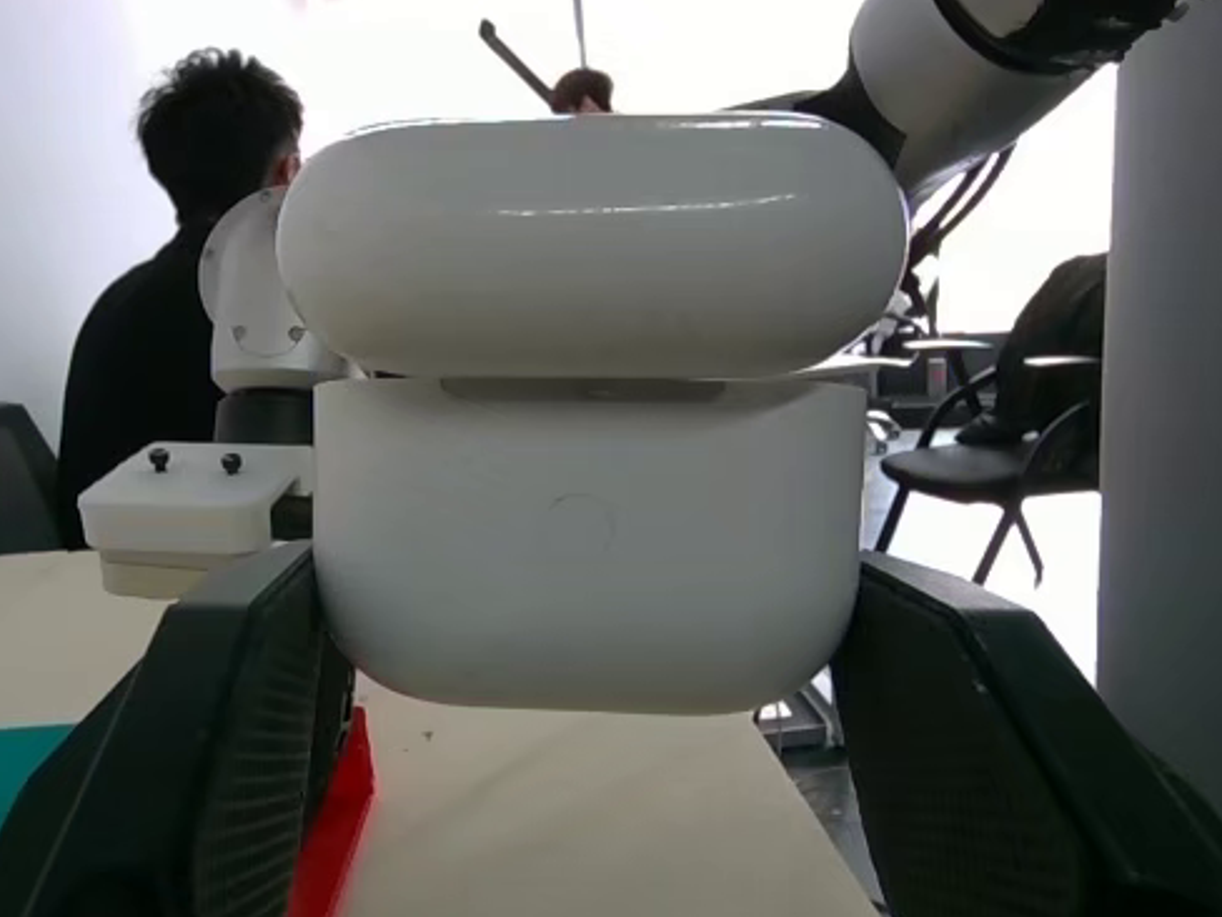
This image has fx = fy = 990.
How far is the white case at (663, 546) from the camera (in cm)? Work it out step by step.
Actual size ≈ 4.9 cm
Edge pixels: (314, 546), (857, 546)
Size in pixels = 857 − 314 = 543 px
Depth = focal length × actual size / size in pixels = 990 × 4.9 / 543 = 8.9 cm
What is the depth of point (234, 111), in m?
0.965
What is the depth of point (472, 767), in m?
0.347
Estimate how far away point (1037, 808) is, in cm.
6.1
